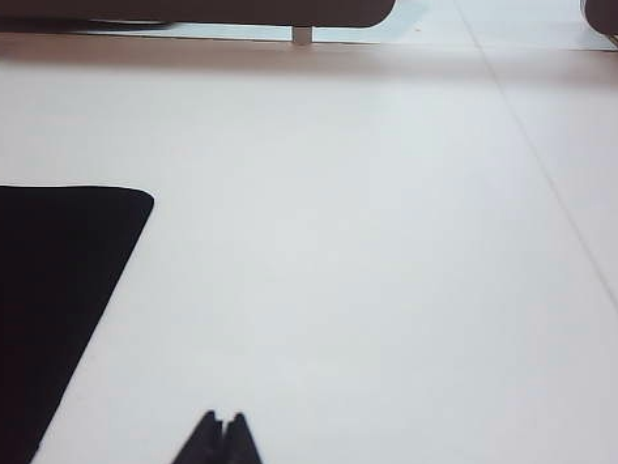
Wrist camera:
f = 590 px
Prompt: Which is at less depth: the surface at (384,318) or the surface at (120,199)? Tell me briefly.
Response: That would be the surface at (384,318).

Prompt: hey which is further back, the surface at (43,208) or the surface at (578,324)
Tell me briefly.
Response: My answer is the surface at (43,208).

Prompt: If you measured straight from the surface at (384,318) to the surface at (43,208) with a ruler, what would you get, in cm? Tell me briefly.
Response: ~23.5 cm

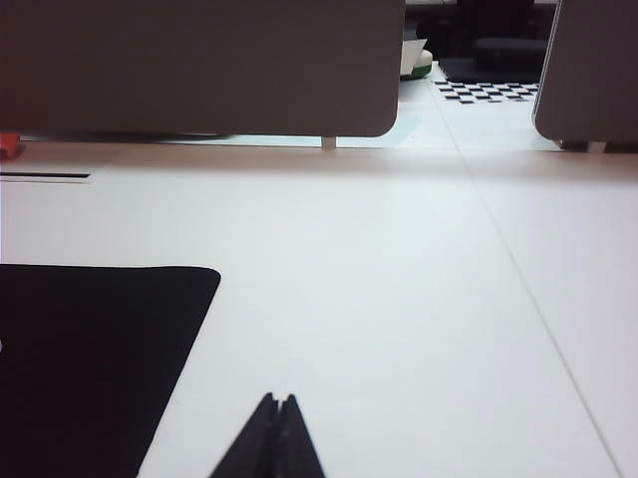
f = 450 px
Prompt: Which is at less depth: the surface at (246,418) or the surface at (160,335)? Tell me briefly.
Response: That would be the surface at (246,418).

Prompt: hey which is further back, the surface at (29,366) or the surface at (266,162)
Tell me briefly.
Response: My answer is the surface at (266,162).

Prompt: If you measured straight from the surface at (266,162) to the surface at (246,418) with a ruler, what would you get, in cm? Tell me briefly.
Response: ~43.3 cm

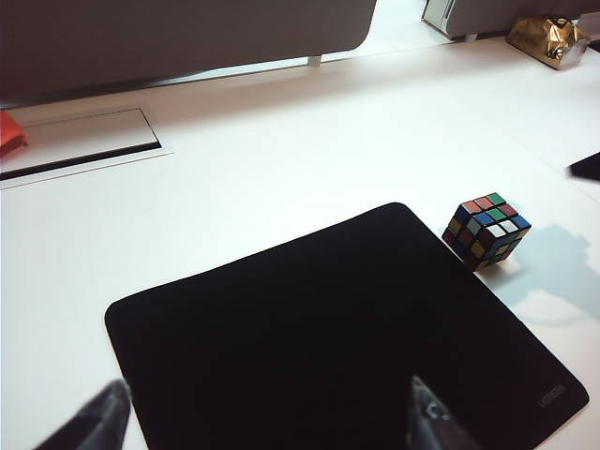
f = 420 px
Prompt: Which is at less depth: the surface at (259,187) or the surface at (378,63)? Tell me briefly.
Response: That would be the surface at (259,187).

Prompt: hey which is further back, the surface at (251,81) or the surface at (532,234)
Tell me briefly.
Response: My answer is the surface at (251,81).

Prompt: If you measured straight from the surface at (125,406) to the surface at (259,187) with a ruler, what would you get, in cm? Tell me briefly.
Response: ~43.8 cm

